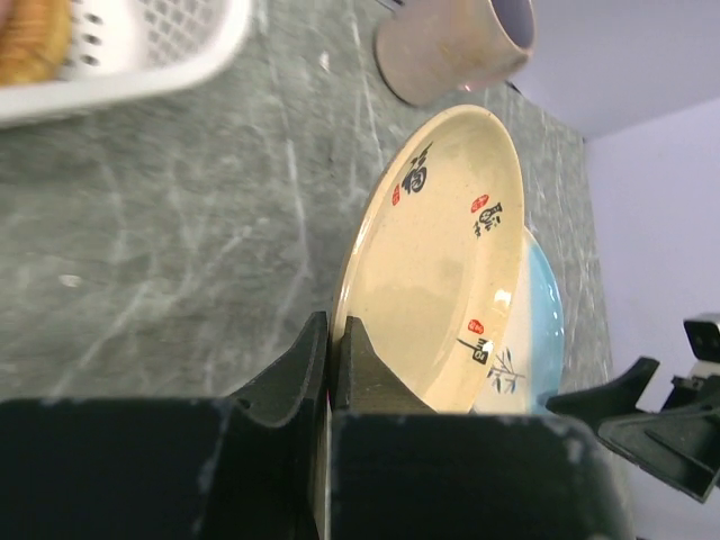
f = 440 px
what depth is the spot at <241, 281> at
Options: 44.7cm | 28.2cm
28.2cm

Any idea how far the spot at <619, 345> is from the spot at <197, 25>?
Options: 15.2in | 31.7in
31.7in

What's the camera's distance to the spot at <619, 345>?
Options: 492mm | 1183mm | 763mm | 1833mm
763mm

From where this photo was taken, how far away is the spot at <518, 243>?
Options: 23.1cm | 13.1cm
23.1cm

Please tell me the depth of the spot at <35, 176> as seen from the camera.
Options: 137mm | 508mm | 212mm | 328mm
212mm

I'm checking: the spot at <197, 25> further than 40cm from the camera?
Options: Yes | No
No

